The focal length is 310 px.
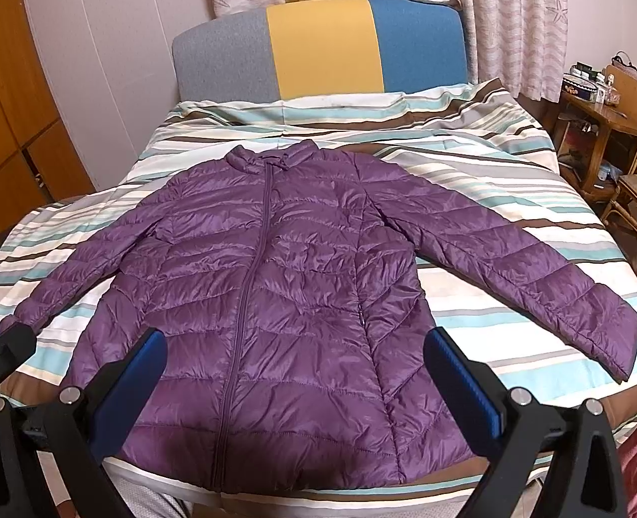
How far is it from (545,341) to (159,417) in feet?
1.46

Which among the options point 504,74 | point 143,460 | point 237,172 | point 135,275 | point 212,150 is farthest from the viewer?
point 504,74

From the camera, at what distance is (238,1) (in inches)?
35.84

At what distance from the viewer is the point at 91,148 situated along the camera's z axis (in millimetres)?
1376

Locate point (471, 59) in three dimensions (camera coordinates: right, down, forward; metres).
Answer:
(0.665, -0.821, 0.980)

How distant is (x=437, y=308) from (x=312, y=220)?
0.23 metres

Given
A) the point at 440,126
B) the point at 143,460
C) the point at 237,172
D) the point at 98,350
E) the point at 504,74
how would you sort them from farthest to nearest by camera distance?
the point at 504,74, the point at 440,126, the point at 237,172, the point at 98,350, the point at 143,460

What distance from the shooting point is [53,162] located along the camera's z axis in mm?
1171

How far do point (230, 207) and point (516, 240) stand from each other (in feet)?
1.51

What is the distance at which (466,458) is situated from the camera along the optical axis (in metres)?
0.22

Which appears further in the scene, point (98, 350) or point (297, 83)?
point (297, 83)

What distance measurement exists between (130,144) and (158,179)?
3.664ft

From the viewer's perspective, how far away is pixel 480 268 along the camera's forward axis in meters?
0.37

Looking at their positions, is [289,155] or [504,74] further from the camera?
[504,74]

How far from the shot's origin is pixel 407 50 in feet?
3.05

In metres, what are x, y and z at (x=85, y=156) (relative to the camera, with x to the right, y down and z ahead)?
(-1.414, -0.618, 1.409)

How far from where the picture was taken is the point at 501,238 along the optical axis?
0.41 meters

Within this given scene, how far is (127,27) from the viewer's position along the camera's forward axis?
36.94 inches

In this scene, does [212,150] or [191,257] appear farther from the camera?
[212,150]

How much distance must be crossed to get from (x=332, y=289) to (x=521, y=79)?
4.927 feet

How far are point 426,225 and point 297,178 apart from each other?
0.25 metres

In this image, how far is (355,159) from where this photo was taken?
1.831ft

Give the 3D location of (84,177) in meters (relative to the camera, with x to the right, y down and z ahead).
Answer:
(-1.440, -0.495, 1.460)
